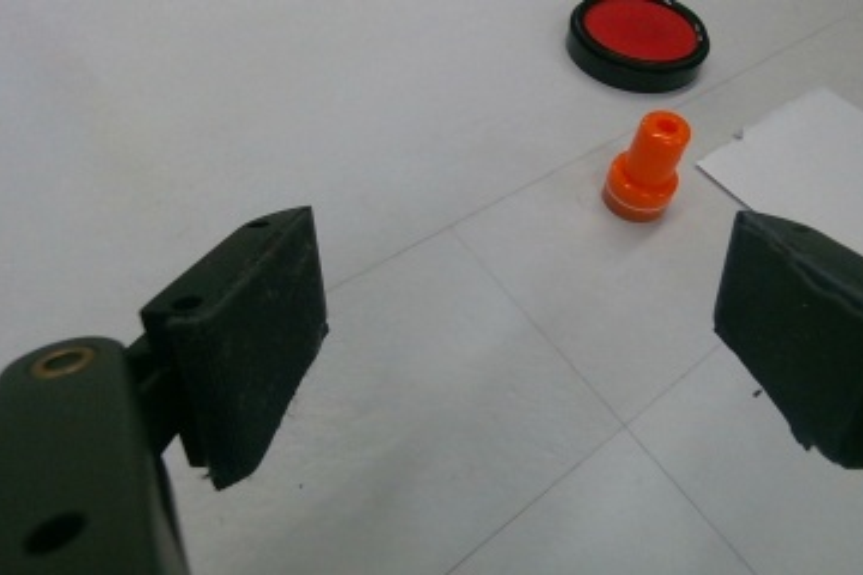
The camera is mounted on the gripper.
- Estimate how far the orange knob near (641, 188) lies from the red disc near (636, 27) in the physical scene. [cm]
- 10.9 centimetres
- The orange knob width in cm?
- 2.2 centimetres
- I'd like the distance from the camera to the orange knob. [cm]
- 19.1 centimetres
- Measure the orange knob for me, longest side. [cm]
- 4.0 centimetres
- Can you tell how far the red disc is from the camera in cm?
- 25.1 centimetres
